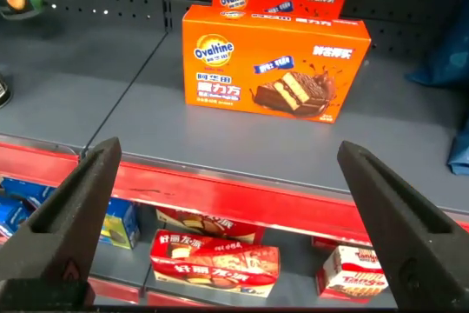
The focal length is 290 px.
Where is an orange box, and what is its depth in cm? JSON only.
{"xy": [271, 64], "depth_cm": 27.4}
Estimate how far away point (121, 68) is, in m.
0.370
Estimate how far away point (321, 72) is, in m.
0.271
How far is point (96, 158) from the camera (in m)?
0.103
